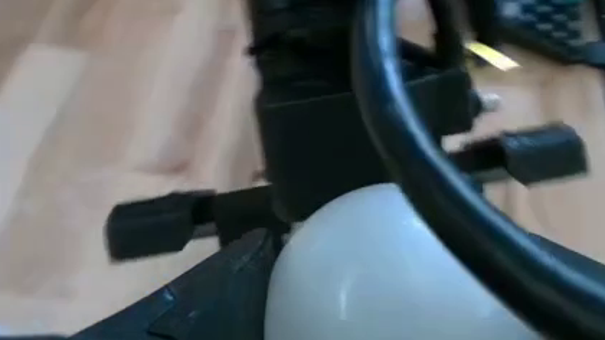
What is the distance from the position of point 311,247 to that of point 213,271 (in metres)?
0.019

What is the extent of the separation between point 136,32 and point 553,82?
0.282 metres

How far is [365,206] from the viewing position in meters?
0.092

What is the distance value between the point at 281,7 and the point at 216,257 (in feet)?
0.244

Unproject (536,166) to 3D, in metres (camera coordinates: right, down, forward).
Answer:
(0.067, -0.001, 0.129)

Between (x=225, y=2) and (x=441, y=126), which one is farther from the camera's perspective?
(x=225, y=2)

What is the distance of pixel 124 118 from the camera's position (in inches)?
10.57

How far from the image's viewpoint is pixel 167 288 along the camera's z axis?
7.6cm

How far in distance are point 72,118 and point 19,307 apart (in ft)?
0.330

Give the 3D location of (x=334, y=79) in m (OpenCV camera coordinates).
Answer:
(0.009, -0.024, 0.125)

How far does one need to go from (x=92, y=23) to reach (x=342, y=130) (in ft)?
0.751

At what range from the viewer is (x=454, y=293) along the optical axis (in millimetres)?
80

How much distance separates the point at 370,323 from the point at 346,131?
55 millimetres

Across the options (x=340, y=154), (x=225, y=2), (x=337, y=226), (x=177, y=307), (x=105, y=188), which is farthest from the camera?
(x=225, y=2)

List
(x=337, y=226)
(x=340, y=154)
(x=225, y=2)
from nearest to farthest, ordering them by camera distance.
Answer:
(x=337, y=226) < (x=340, y=154) < (x=225, y=2)

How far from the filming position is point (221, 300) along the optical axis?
74 mm

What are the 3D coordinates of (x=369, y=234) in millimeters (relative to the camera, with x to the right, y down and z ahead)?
(13, 12, 87)

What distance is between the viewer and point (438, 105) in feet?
0.406

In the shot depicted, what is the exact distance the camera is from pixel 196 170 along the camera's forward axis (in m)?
0.262

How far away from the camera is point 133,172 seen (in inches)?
10.14

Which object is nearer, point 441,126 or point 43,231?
point 441,126

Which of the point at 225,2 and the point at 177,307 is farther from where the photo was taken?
the point at 225,2

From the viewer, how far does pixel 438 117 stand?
125 millimetres
